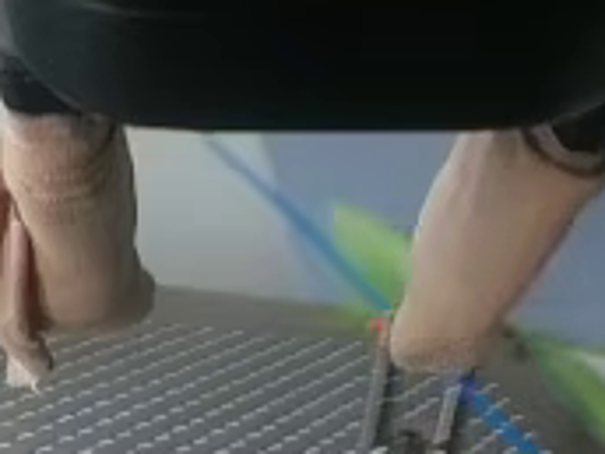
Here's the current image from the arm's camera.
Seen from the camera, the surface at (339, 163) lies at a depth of 1.022 m.
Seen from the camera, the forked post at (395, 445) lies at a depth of 0.343 m.
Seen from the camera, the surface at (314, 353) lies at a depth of 0.685 m.
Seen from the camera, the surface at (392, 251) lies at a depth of 0.801 m.
